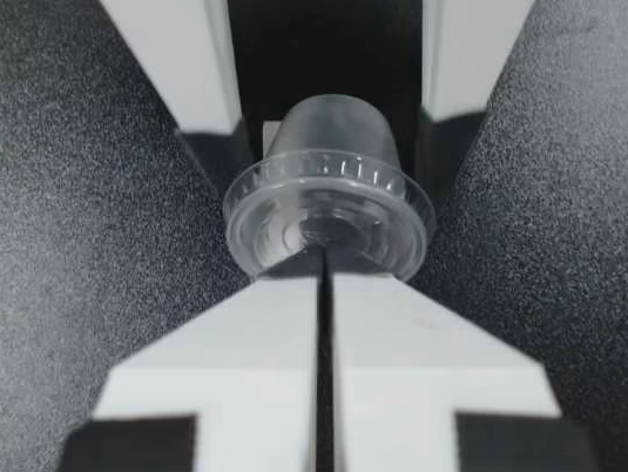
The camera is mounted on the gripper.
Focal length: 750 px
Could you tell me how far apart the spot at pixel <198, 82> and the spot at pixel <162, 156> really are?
It comes to 6.7 centimetres.
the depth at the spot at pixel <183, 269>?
Roughly 18.3 centimetres from the viewpoint.
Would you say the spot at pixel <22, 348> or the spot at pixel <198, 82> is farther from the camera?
The spot at pixel <22, 348> is deeper.
